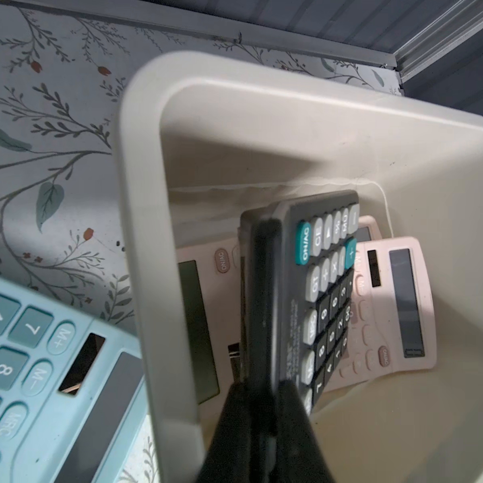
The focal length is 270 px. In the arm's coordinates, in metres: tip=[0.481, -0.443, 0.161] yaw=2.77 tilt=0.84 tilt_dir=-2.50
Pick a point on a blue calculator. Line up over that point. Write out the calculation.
Blue calculator: at (11, 396)
Where the gripper would land: (169, 344)
Error right in the picture ≈ -0.087 m
Error up in the picture ≈ -0.016 m
Picture right, in the arm's axes = (cos(yaw), sin(yaw)) = (cos(2.77), sin(2.77)) = (-0.932, 0.363)
Picture up, in the arm's axes = (-sin(yaw), cos(yaw)) = (-0.363, -0.932)
Move = error right × picture right + error up × picture up = -0.087 × (-0.932, 0.363) + (-0.016) × (-0.363, -0.932) = (0.087, -0.017) m
Goal = tip + move = (0.481, -0.443) + (0.087, -0.017) = (0.568, -0.460) m
Distance to move = √(0.087² + (-0.017)²) = 0.089 m
Lined up to begin with (within 0.02 m)? 0.089 ≥ 0.02, so no
